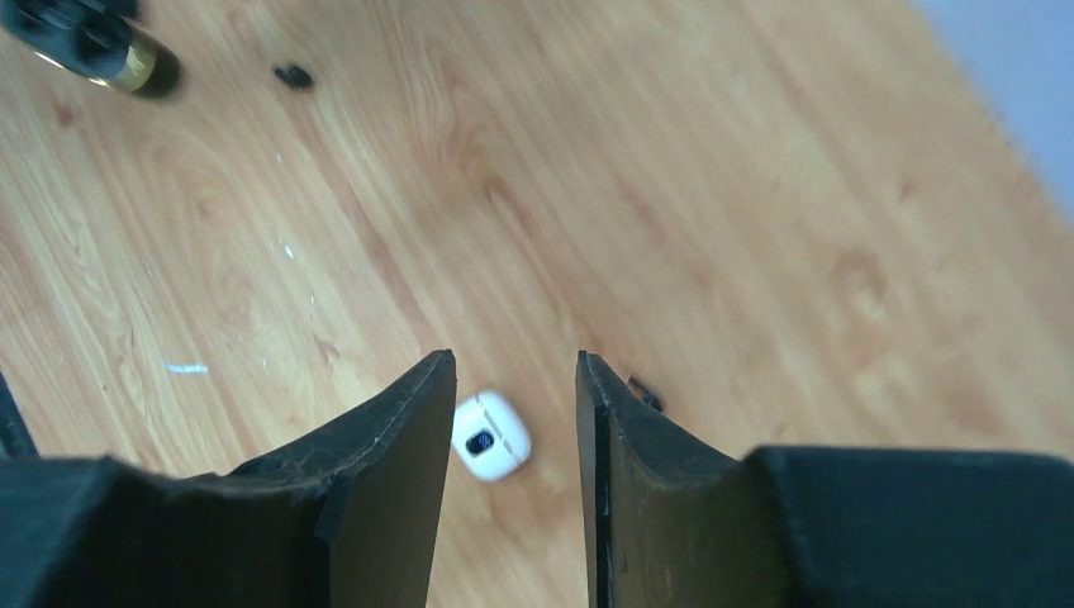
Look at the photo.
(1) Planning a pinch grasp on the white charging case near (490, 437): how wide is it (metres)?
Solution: 0.044 m
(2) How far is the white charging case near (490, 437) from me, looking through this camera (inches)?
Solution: 13.6 in
